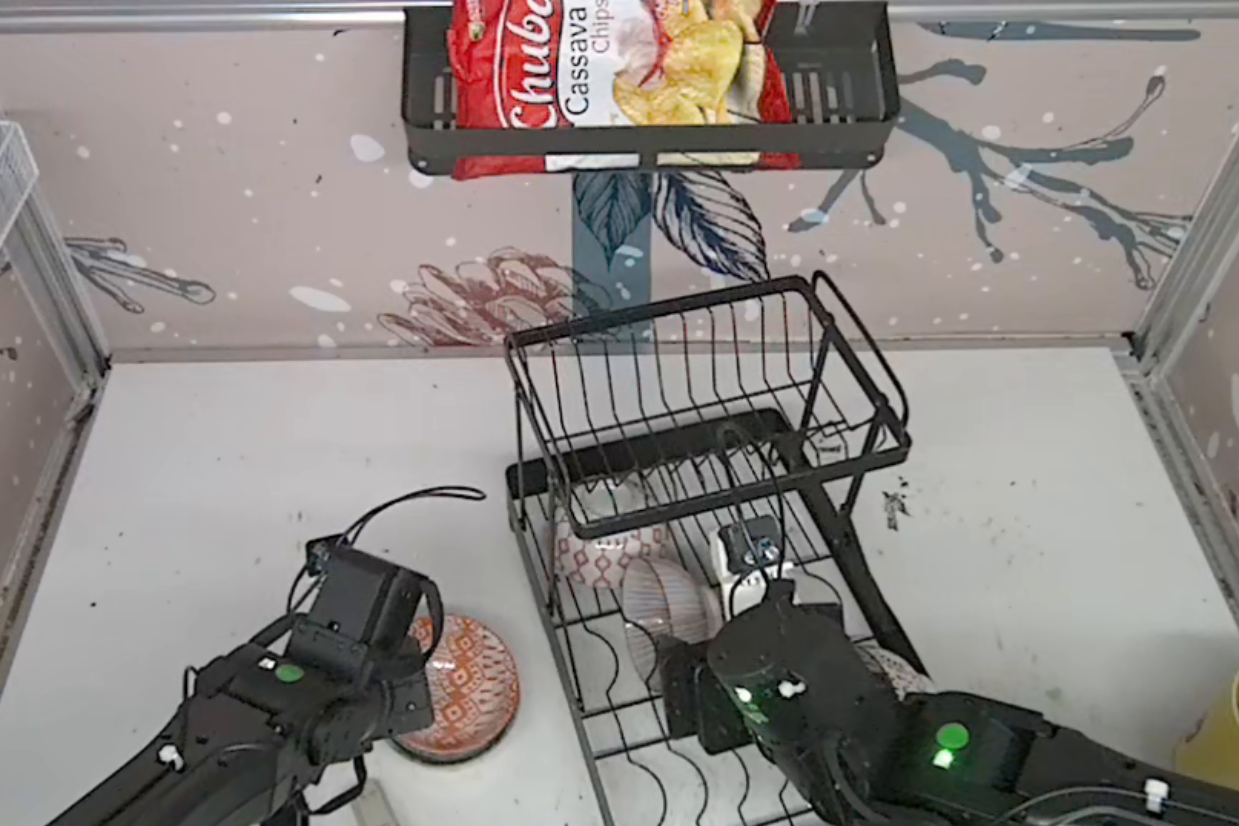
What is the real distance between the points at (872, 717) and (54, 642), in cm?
75.9
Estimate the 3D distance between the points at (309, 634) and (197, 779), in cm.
14.6
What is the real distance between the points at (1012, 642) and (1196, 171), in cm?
51.1
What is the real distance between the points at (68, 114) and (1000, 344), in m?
1.01
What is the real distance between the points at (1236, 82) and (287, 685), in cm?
99.6
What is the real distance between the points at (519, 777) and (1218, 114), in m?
0.89
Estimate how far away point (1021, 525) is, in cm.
108.9
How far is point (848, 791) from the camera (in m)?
0.57
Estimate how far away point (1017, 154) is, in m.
1.10
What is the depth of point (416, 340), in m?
1.27
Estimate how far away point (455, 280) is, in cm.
121.6
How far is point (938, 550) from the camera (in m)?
1.07
